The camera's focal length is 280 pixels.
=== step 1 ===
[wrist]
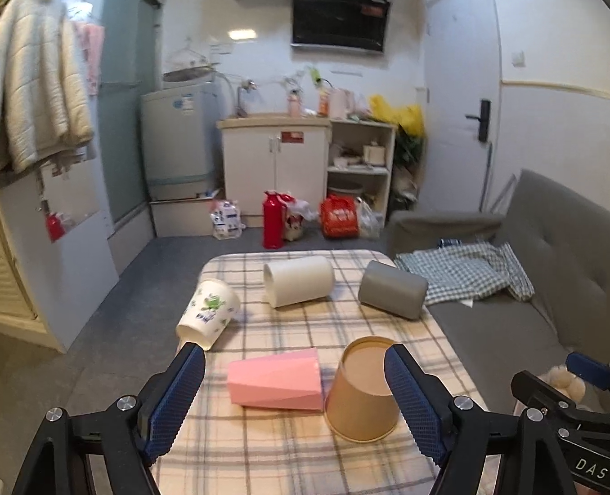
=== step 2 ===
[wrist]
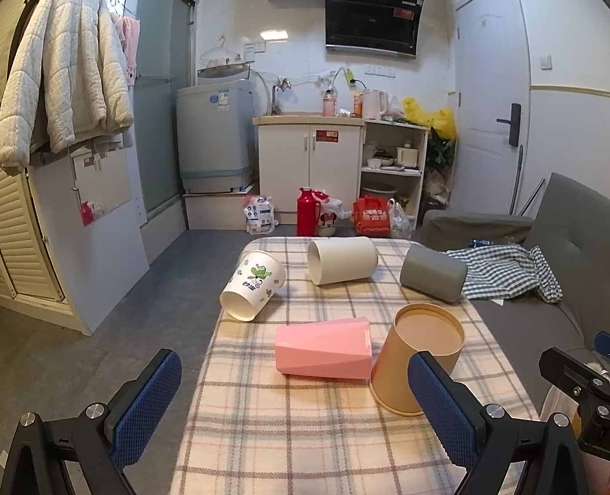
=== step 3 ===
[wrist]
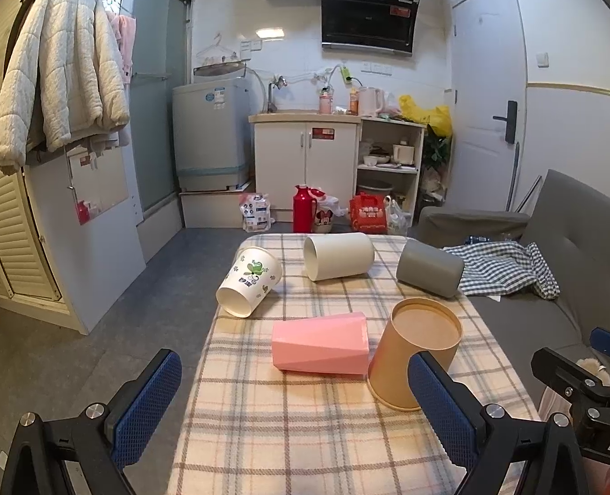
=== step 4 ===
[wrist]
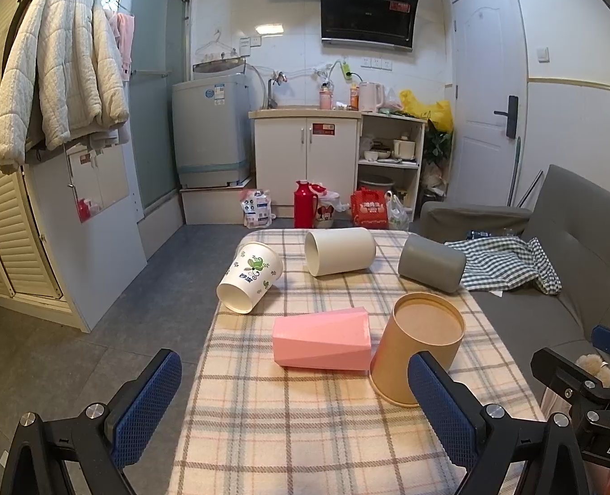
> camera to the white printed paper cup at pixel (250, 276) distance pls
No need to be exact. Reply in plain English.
The range from the camera to the white printed paper cup at pixel (250, 276) is 347mm.
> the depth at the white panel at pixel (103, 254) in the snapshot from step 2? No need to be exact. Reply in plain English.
The white panel at pixel (103, 254) in the snapshot from step 2 sits 1062mm from the camera.
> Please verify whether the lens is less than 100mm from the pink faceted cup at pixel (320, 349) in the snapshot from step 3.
no
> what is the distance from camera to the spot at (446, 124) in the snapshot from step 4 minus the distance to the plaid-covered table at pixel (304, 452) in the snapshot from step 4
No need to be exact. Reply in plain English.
Depth-wise, the spot at (446, 124) in the snapshot from step 4 exceeds the plaid-covered table at pixel (304, 452) in the snapshot from step 4 by 1580mm.
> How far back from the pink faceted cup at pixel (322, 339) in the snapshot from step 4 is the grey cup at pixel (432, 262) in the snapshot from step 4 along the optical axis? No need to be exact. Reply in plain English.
Seen from the camera, the grey cup at pixel (432, 262) in the snapshot from step 4 lies further off than the pink faceted cup at pixel (322, 339) in the snapshot from step 4 by about 141mm.
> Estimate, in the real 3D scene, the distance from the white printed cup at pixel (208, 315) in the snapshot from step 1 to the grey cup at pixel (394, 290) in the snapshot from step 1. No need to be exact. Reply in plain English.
Measured in 3D, the distance from the white printed cup at pixel (208, 315) in the snapshot from step 1 to the grey cup at pixel (394, 290) in the snapshot from step 1 is 273mm.
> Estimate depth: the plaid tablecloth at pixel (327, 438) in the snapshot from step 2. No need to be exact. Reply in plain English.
The distance between the camera and the plaid tablecloth at pixel (327, 438) in the snapshot from step 2 comes out to 212mm.
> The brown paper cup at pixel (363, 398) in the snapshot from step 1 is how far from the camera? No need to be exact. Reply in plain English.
The brown paper cup at pixel (363, 398) in the snapshot from step 1 has a depth from the camera of 209mm.
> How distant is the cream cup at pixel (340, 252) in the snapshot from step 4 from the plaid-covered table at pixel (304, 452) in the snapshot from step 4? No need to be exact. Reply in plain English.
The cream cup at pixel (340, 252) in the snapshot from step 4 lies at a distance from the plaid-covered table at pixel (304, 452) in the snapshot from step 4 of about 287mm.
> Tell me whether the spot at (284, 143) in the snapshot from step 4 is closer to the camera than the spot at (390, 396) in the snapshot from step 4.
no
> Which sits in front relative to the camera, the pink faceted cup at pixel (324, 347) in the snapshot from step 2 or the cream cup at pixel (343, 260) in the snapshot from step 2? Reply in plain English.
Checking the pink faceted cup at pixel (324, 347) in the snapshot from step 2 against the cream cup at pixel (343, 260) in the snapshot from step 2, the one with less depth is the pink faceted cup.
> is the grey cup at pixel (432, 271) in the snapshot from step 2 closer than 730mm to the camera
yes
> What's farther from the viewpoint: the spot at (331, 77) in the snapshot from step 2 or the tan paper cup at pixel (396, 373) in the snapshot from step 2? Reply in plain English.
For the spot at (331, 77) in the snapshot from step 2 versus the tan paper cup at pixel (396, 373) in the snapshot from step 2, the deeper object is the spot at (331, 77) in the snapshot from step 2.
